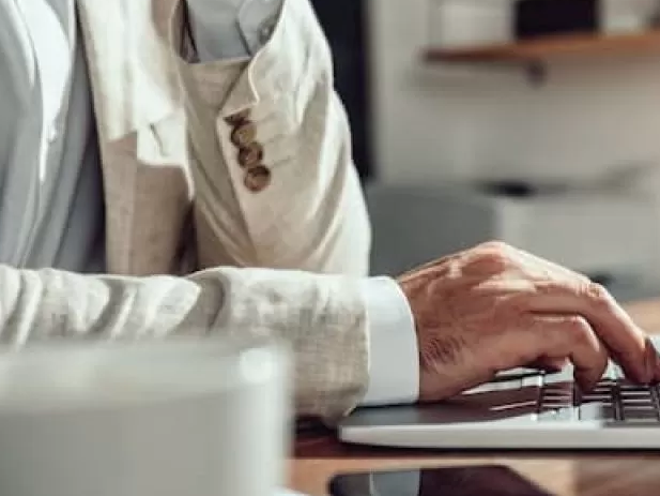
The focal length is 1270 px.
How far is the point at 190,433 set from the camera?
11.6 inches

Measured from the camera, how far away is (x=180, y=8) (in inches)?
35.2

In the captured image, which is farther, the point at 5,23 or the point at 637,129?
the point at 637,129

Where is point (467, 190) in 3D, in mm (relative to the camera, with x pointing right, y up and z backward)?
(233, 97, -2126)

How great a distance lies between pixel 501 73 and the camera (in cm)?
247

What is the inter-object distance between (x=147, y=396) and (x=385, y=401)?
1.19 ft

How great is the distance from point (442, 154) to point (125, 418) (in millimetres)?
2188

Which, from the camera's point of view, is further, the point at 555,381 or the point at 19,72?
the point at 19,72

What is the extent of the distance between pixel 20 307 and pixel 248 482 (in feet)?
1.03

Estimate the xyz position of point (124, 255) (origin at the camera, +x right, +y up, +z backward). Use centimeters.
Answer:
(-15, -1, -95)

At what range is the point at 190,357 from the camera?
339 mm

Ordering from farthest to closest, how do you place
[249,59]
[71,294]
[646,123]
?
[646,123] > [249,59] > [71,294]

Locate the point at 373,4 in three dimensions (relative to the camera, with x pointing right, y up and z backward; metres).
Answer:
(0.08, 0.45, -2.35)

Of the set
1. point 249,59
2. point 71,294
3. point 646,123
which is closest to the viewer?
point 71,294

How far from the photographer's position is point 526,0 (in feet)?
7.42

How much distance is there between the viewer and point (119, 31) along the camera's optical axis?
3.27 feet

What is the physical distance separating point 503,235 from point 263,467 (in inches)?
61.3

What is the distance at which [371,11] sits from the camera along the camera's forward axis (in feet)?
7.69

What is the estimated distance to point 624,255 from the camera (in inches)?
80.6

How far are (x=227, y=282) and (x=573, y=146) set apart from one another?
1.82 metres

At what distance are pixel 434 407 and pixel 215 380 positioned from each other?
0.35 meters

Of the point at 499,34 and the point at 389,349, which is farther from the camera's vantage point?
the point at 499,34

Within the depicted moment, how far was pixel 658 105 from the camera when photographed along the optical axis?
7.25ft
